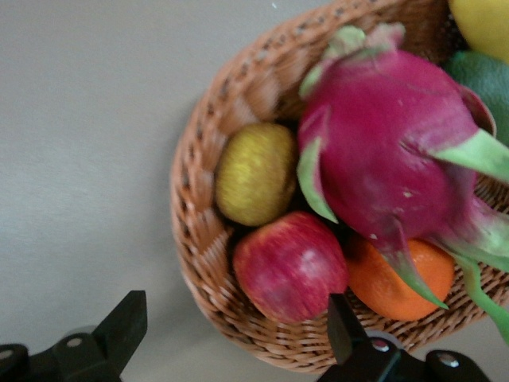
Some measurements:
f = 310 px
1. teleop here, will the red apple @ <289, 263> fit between the pads at 31 mm open? Write 1 for yes and 0 for no.
0
